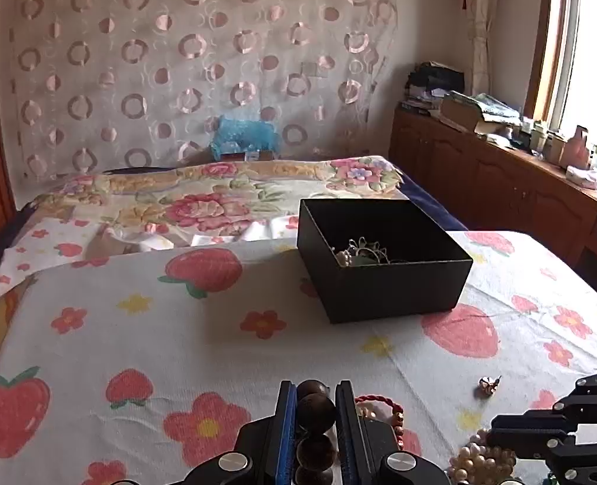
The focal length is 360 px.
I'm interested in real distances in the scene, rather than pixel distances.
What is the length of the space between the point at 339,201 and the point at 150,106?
1.842m

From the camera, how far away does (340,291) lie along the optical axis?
0.273 meters

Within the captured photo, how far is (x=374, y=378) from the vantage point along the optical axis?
0.242 meters

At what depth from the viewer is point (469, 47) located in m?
1.859

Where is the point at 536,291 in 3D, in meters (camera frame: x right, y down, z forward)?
(0.279, 0.048, 0.358)

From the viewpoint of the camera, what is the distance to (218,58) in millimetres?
1828

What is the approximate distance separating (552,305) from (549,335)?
6.4 centimetres

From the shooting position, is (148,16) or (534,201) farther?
(148,16)

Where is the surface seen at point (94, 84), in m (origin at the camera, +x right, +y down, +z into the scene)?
(-1.119, -0.921, 1.643)

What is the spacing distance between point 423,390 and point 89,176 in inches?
56.26

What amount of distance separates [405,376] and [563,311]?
0.793ft

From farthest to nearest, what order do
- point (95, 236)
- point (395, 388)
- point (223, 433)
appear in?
1. point (95, 236)
2. point (395, 388)
3. point (223, 433)

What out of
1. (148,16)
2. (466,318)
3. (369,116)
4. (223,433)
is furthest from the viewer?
(369,116)

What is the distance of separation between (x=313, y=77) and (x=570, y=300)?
198.4cm

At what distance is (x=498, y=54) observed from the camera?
177.7cm

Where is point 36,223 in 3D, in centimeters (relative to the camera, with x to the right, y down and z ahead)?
(-79.2, -9.5, 89.2)

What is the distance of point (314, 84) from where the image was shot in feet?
6.684

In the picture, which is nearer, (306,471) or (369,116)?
(306,471)

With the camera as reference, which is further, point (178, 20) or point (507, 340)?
point (178, 20)

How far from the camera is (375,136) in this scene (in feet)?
7.539

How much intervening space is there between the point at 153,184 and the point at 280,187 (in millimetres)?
479

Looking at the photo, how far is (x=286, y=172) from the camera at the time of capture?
142.0cm

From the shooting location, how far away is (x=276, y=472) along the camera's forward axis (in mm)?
64
